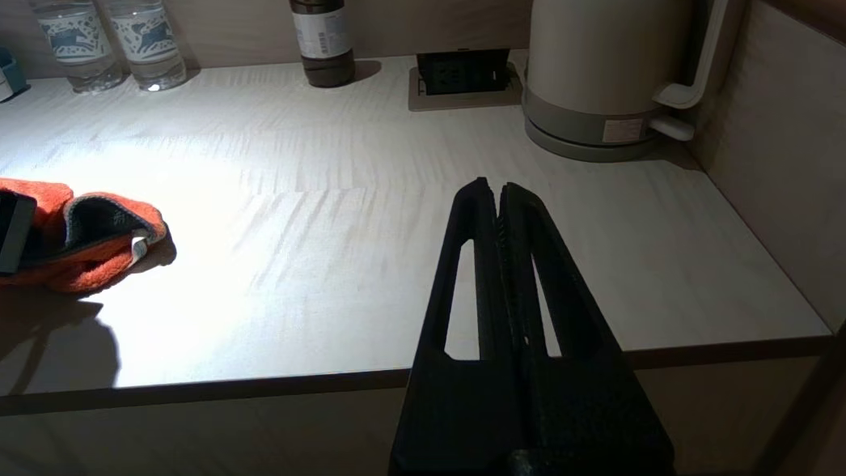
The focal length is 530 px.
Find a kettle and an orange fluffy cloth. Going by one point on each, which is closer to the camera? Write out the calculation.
Kettle: at (607, 95), depth ≈ 45.4 cm
Orange fluffy cloth: at (96, 229), depth ≈ 38.8 cm
Comparison: 38.8 < 45.4
Answer: orange fluffy cloth
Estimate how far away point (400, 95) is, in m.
0.629
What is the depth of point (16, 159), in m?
0.545
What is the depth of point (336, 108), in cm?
60.9
